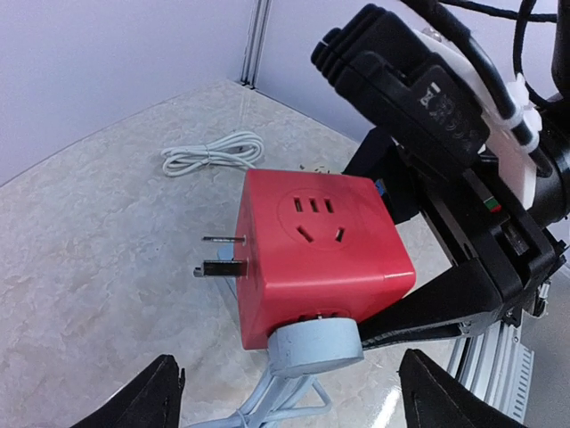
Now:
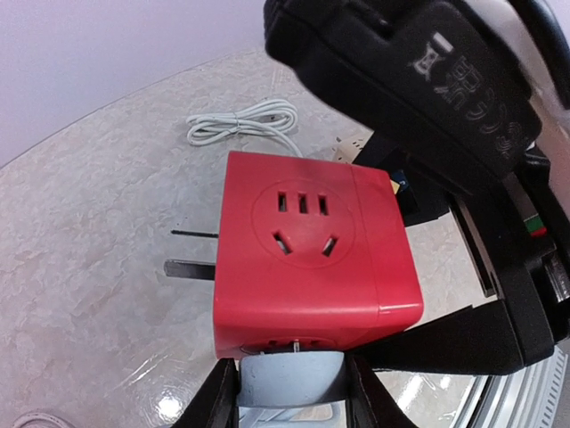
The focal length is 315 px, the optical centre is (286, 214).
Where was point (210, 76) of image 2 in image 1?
[182, 109]
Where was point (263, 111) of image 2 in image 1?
[232, 142]
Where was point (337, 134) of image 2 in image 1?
[301, 162]
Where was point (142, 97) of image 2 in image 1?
[119, 130]
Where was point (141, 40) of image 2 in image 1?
[117, 75]
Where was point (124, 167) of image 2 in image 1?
[104, 197]
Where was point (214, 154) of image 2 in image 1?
[188, 184]
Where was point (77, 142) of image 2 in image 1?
[59, 172]
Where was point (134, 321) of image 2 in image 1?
[122, 338]
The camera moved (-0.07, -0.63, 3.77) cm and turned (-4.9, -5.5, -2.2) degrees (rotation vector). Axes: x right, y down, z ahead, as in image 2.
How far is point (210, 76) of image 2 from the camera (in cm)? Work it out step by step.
Match in image 1: (182, 109)
Lens distortion: too large to triangulate
Estimated depth ≈ 58.6 cm
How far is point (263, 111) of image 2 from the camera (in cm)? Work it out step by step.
Match in image 1: (232, 142)
Lens distortion: small
Without the rotation = (232, 142) rotated by (4.9, 5.5, 2.2) degrees = (265, 113)
Parallax in x = 265 - 263 = 2 px, too small to triangulate
Estimated depth ≈ 48.3 cm
